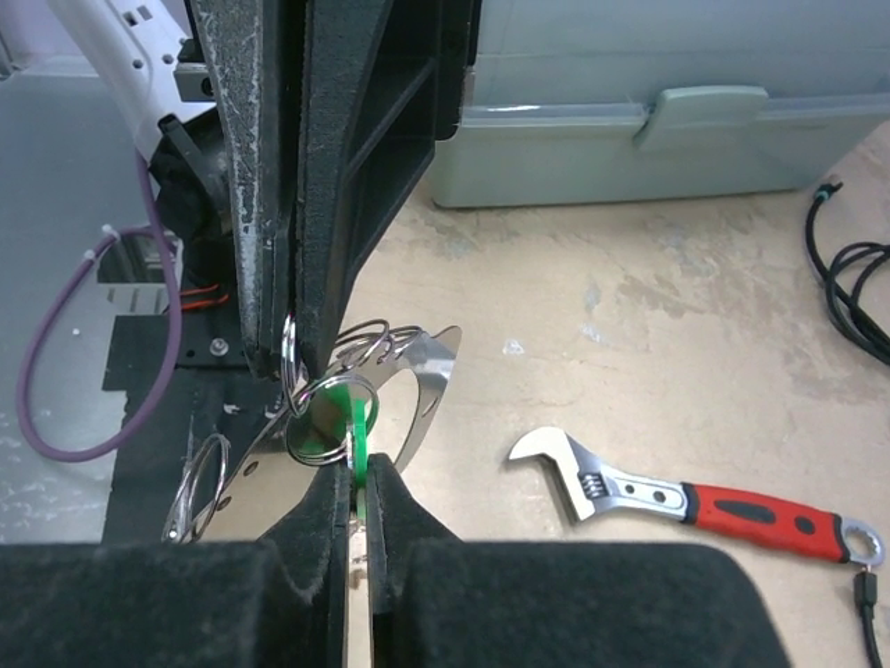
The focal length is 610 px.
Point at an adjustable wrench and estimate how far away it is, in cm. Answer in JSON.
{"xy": [775, 522], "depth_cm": 40.0}
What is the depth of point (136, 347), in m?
0.452
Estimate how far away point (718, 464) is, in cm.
43.9
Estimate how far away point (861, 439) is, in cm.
45.8
